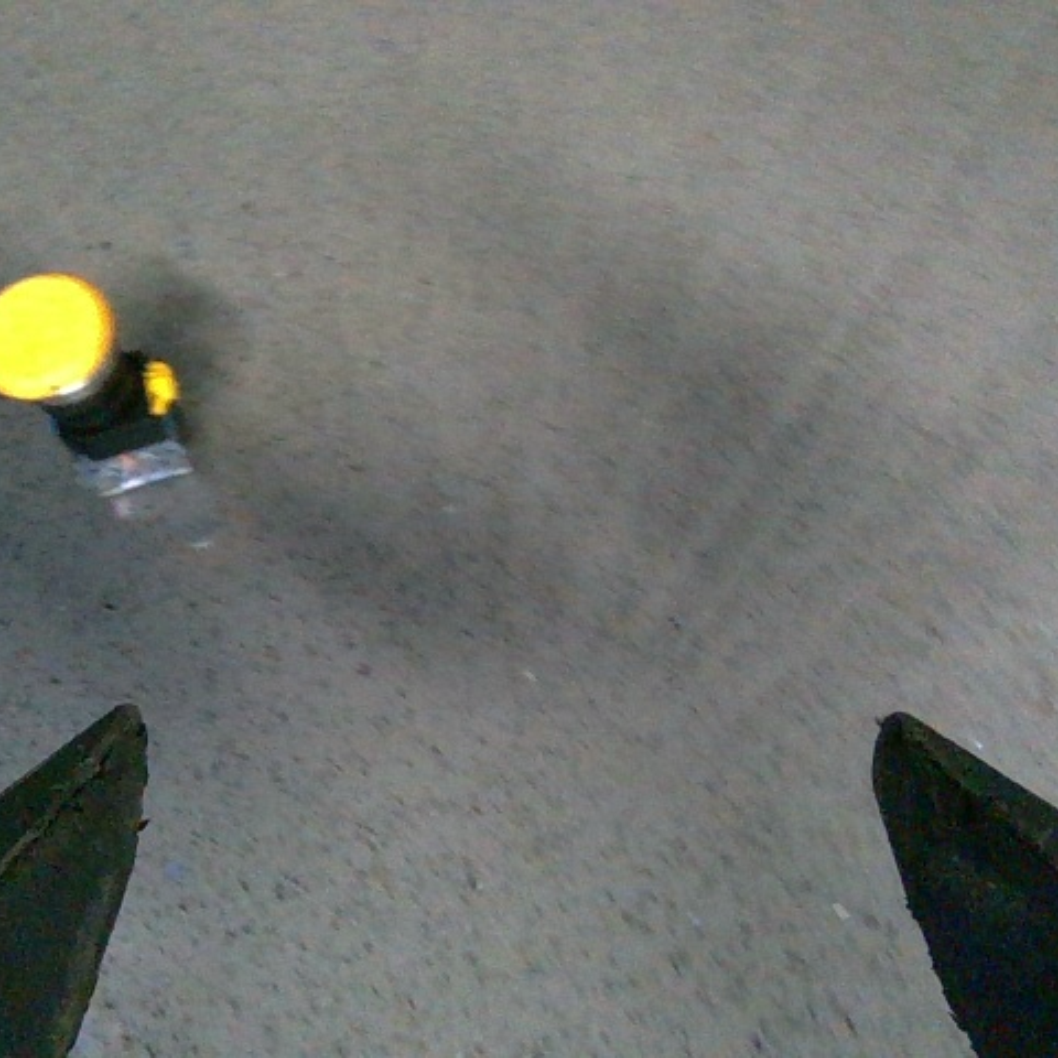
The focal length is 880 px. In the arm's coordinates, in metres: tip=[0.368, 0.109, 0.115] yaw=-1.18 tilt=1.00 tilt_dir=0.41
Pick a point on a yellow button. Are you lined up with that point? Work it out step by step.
Yellow button: pixel (45, 336)
Where the gripper would land, going straight down: (479, 883)
Error right in the picture: about -0.119 m
Error up in the picture: about 0.130 m
Picture right, in the arm's axes = (cos(yaw), sin(yaw)) = (cos(-1.18), sin(-1.18)) = (0.381, -0.925)
Picture up, in the arm's axes = (-sin(yaw), cos(yaw)) = (0.925, 0.381)
Move = error right * picture right + error up * picture up = -0.119 * (0.381, -0.925) + 0.130 * (0.925, 0.381) = (0.075, 0.160) m
Goal = tip + move = (0.368, 0.109) + (0.075, 0.160) = (0.443, 0.269) m
Distance to move = sqrt(0.075^2 + 0.160^2) = 0.177 m
Lined up (within 0.02 m)? 0.177 >= 0.02, so no
